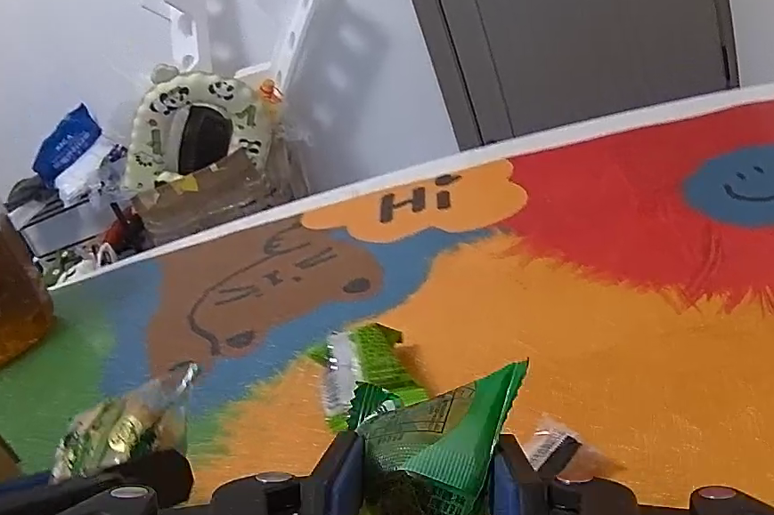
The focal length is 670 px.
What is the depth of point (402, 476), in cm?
13.1
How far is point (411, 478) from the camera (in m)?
0.13
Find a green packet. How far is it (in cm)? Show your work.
Pixel: (357, 355)
Opposite edges: (320, 388), (398, 359)
Size in pixels = √((398 − 320)² + (388 − 359)²) = 83 px
Actual size ≈ 3.5 cm
Distance from the camera = focal length × actual size / size in pixels = 670 × 3.5 / 83 = 28.3 cm
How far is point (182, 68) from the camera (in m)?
1.67
